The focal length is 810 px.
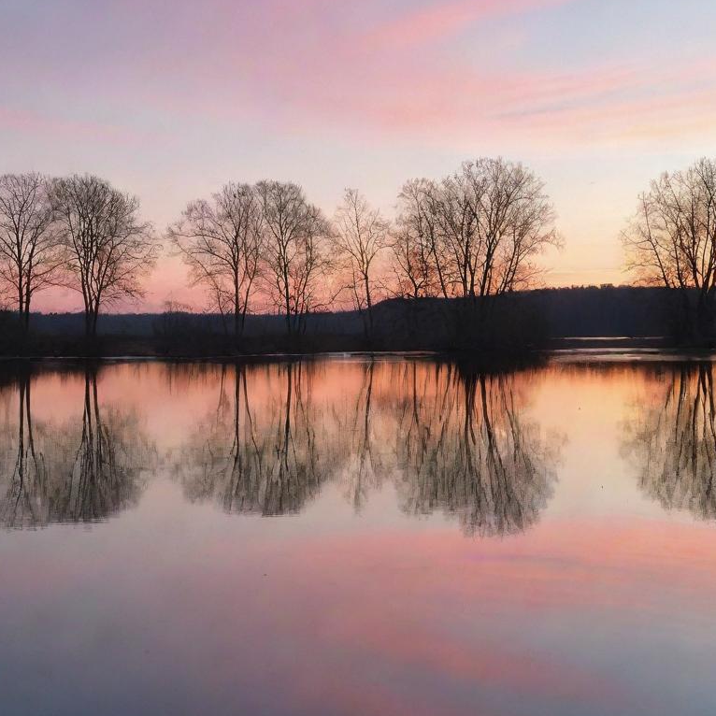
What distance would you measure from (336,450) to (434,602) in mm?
7011

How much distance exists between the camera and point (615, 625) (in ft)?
17.1

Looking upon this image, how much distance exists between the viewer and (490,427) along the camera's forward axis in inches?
594

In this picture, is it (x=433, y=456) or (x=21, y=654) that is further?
(x=433, y=456)

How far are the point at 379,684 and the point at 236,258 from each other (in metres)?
53.4

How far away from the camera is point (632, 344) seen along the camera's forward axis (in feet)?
222

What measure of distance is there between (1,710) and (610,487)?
7.43 meters

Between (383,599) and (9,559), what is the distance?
335 cm

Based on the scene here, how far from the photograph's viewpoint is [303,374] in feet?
107

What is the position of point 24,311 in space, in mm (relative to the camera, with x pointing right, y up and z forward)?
(-20624, 2853, 49433)

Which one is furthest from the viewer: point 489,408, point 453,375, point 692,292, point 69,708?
point 692,292

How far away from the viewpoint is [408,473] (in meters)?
10.6

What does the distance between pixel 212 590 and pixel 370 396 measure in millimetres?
16352

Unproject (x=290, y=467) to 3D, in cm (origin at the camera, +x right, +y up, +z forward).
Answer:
(-94, -153, 1115)

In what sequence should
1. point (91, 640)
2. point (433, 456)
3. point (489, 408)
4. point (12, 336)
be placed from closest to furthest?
point (91, 640), point (433, 456), point (489, 408), point (12, 336)

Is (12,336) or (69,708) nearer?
(69,708)

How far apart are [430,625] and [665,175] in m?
55.1

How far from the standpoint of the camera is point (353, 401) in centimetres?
2084

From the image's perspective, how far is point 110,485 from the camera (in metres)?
9.97

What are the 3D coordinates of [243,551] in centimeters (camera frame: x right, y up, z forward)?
(-100, -170, 698)

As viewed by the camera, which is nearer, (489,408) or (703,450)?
(703,450)

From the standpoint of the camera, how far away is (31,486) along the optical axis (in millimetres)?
9947

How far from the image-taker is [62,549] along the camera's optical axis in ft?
23.4
